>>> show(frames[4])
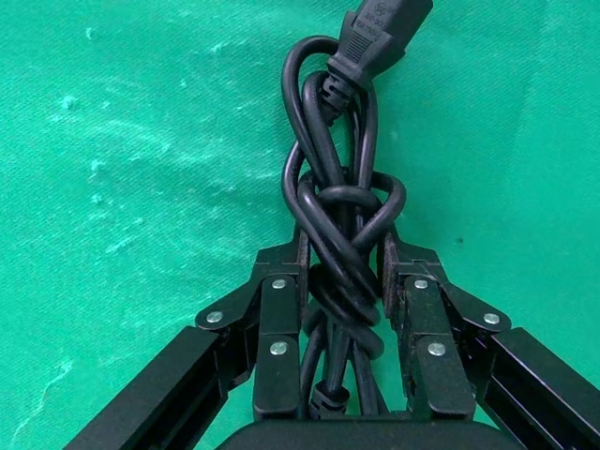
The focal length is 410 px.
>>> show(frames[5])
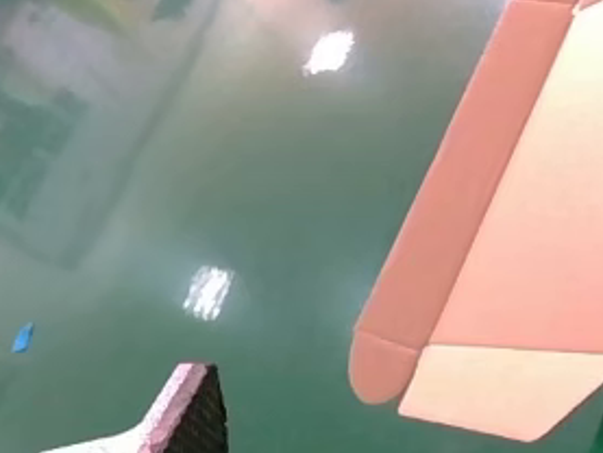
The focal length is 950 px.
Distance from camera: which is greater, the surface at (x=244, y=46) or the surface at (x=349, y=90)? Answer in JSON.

{"result": "surface at (x=244, y=46)"}

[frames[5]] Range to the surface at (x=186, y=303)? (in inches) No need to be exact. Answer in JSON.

{"result_in": 91}

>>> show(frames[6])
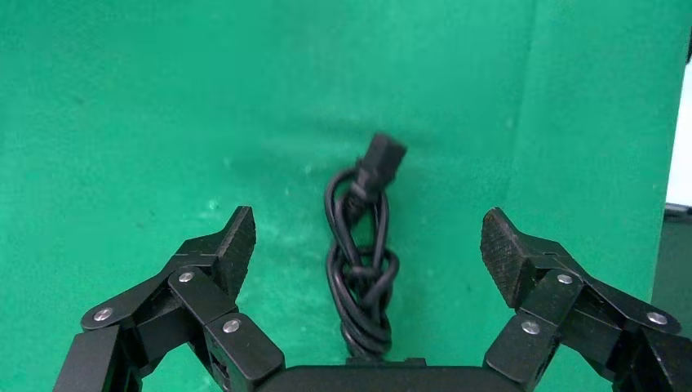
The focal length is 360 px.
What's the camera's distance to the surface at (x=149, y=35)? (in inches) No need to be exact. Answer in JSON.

{"result_in": 9}

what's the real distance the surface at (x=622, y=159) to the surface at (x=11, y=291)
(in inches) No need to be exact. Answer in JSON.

{"result_in": 17}

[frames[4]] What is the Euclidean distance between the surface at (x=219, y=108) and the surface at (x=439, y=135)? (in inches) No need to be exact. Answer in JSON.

{"result_in": 4}

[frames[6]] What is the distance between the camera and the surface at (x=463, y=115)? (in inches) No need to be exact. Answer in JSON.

{"result_in": 10}

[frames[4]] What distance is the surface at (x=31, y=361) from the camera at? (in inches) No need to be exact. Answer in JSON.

{"result_in": 8}

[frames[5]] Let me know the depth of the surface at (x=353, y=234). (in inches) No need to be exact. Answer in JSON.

{"result_in": 79}

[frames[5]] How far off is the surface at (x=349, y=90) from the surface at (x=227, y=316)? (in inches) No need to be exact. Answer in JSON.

{"result_in": 24}

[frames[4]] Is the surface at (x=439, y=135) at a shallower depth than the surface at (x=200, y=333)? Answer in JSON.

{"result": false}

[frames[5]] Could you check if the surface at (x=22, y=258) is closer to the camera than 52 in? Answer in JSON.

{"result": false}

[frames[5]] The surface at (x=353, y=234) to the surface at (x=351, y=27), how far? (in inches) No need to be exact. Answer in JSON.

{"result_in": 26}

